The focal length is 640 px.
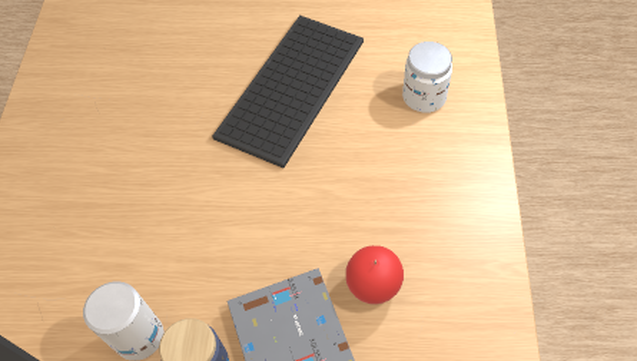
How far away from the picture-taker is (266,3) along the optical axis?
1.22 m

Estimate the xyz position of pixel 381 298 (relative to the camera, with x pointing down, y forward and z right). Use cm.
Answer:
(16.0, 85.5, 8.5)

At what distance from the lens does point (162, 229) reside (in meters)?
0.98

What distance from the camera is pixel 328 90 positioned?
108.6 centimetres

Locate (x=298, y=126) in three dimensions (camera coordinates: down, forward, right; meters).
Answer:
(-0.087, 1.046, -0.031)

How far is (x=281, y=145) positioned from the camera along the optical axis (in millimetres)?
1028

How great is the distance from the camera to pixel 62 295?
93.3 centimetres

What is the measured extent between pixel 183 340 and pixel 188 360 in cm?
2.6

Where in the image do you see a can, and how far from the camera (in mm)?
(123, 320), 781 mm

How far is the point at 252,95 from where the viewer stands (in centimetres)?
108.4

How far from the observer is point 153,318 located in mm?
850

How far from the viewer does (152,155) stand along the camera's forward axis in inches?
41.34

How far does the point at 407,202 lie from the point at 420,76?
0.20m

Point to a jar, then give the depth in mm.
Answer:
(193, 354), 780 mm

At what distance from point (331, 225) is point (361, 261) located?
124 mm
